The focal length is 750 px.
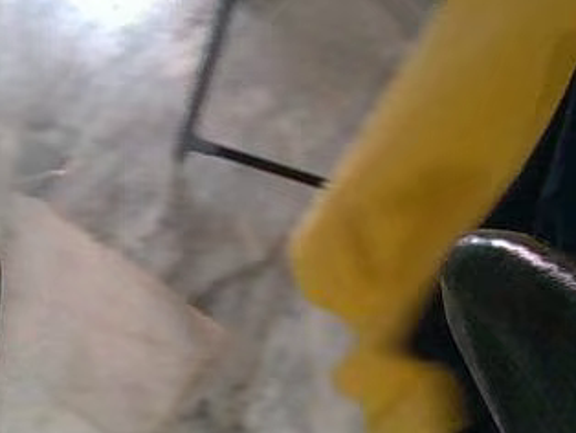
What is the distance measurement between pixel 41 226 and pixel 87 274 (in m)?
0.09

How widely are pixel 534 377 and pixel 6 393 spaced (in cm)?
79.5

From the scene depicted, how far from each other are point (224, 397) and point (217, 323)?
0.10m

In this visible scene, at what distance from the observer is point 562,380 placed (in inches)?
3.19

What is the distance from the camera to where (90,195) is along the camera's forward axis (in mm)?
988

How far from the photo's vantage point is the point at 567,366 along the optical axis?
0.08 meters

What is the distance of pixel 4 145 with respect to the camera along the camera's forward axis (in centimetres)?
98.6

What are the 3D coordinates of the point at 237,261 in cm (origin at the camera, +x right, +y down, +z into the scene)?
(-6.9, 6.1, 100.9)

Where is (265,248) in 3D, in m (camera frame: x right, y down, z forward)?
(-0.033, 0.045, 1.041)

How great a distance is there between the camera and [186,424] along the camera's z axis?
2.760 ft

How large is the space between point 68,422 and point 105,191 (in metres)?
0.33

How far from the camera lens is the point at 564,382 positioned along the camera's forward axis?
81 millimetres

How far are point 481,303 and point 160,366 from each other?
2.659 ft

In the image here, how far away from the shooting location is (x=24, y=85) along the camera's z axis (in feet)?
3.52

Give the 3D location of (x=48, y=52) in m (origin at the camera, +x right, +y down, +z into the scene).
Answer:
(-0.373, -0.257, 1.136)

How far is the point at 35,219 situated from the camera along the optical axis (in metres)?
0.93

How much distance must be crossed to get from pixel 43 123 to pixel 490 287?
1.02 meters

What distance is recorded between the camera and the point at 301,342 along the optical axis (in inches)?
38.10
